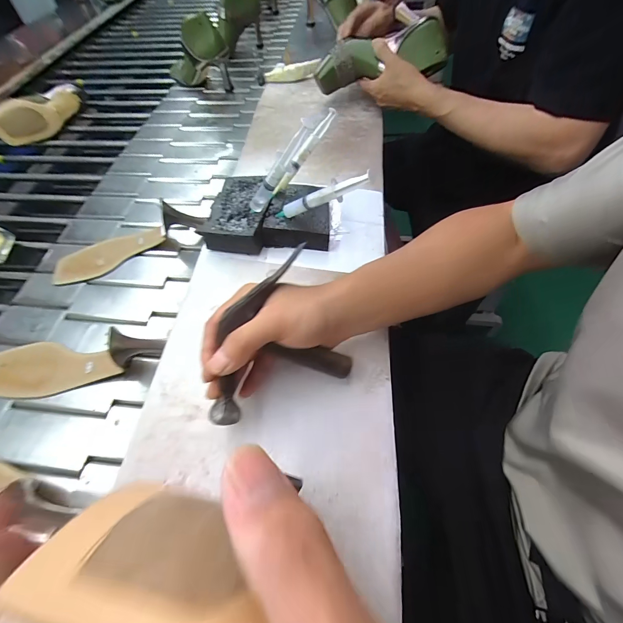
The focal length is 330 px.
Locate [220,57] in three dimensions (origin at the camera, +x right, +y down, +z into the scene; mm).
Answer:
(-229, -640, 823)

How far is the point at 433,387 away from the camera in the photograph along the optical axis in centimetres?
50.1

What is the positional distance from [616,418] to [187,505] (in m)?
0.255

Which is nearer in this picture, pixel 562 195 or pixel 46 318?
pixel 562 195

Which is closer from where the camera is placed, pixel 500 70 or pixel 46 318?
pixel 46 318

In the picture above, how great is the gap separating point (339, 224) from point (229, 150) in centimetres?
38.9

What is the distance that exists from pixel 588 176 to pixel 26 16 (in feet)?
9.129

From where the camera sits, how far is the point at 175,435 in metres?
0.315

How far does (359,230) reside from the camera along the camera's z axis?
1.513 ft

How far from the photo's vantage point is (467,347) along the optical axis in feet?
1.611

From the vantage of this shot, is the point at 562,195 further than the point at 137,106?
No

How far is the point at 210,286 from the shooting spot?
0.418m

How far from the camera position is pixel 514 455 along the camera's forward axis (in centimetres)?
33.7

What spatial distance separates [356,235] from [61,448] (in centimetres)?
44.0

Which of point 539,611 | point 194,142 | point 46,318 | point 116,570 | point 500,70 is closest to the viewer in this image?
point 116,570

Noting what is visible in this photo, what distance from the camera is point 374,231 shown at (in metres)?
0.460

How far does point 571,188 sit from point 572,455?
22.3 centimetres

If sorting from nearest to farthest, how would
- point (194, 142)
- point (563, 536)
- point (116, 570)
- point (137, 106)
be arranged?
1. point (116, 570)
2. point (563, 536)
3. point (194, 142)
4. point (137, 106)

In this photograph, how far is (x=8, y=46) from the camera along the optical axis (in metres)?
1.513

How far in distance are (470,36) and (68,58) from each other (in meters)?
1.268

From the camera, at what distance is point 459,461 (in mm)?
474

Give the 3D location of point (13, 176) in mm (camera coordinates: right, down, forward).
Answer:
(-622, -282, 681)

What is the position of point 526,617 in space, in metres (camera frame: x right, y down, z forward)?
(0.237, 0.338, 0.360)
